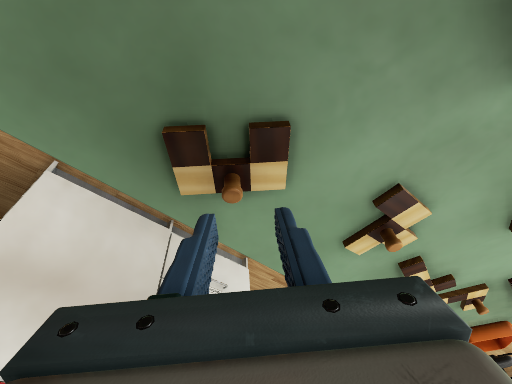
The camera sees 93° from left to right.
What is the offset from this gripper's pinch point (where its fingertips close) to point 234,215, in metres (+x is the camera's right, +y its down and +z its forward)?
(-0.015, 0.002, 0.079)

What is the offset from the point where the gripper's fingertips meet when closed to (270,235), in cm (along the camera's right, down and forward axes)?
(2.3, 2.7, 10.5)

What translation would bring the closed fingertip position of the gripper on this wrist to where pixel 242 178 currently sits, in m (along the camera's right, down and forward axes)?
(-0.004, -0.032, 0.036)

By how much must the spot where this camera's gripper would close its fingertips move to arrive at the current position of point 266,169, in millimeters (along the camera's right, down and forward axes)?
(15, -39, 31)

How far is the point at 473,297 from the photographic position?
409 millimetres

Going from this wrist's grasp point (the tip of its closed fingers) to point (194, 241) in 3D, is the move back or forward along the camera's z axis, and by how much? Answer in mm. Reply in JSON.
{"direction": "back", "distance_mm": 37}

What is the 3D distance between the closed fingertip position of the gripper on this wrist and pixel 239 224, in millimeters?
90

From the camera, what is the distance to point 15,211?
33.37 inches

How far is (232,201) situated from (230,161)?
0.104ft

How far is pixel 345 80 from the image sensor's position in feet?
0.523

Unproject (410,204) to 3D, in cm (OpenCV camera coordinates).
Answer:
(14.9, 1.2, 23.5)

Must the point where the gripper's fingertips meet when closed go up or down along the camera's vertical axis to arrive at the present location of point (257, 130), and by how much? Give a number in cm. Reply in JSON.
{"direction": "up", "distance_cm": 6.4}

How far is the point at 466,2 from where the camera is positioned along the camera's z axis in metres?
0.135

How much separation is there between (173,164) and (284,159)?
0.278ft

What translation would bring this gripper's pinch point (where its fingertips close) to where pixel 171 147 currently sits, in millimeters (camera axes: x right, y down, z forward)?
(-54, -53, 11)

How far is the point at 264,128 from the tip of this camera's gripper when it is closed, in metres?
0.067

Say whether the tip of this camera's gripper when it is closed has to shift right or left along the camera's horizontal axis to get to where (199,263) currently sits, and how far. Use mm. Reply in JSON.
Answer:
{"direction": "left", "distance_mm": 19}

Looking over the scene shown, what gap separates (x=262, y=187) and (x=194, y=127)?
0.240ft

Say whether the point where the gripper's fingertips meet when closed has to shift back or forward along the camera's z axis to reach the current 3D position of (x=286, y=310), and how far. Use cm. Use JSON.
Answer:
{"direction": "back", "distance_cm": 9.7}

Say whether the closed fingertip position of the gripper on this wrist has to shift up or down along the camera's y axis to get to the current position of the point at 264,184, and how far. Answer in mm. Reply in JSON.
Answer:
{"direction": "up", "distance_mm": 28}
